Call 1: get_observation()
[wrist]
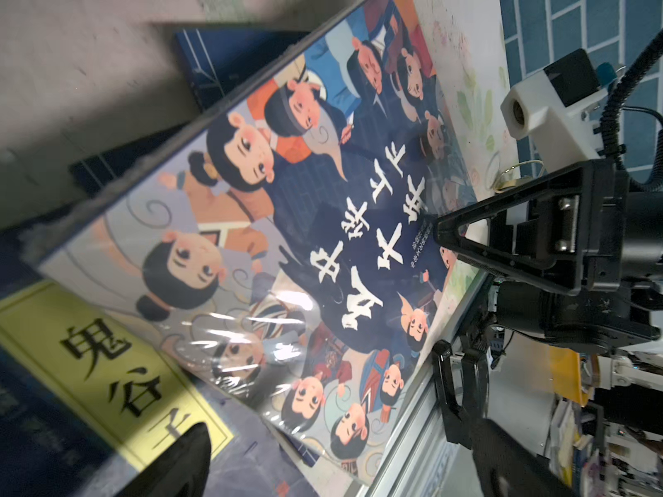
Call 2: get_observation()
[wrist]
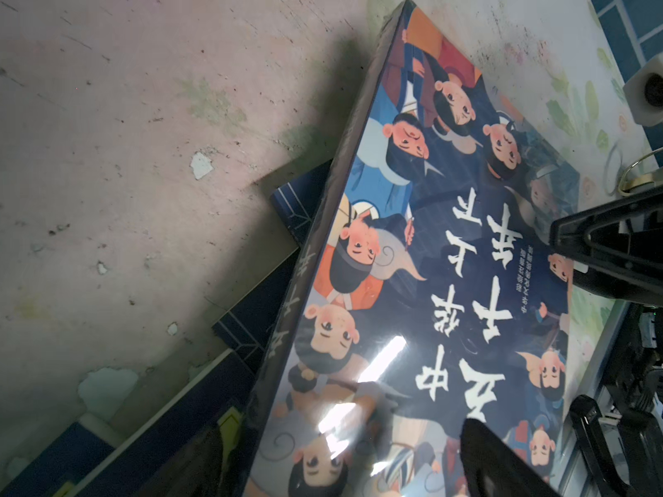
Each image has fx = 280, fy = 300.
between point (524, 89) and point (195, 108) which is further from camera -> point (524, 89)
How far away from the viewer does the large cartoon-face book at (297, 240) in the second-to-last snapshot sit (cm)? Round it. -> 12
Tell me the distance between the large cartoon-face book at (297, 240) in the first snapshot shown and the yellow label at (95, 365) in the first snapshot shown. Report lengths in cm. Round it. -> 8
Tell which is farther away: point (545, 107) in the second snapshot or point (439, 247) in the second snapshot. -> point (545, 107) in the second snapshot
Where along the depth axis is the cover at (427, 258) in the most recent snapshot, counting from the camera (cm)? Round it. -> 13
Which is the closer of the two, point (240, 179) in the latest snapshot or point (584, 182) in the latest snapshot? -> point (240, 179) in the latest snapshot
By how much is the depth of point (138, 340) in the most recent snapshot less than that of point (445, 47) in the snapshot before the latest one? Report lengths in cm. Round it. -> 20
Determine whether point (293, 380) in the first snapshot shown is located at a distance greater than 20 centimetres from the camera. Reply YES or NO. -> NO
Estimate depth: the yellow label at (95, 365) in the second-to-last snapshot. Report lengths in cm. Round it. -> 9
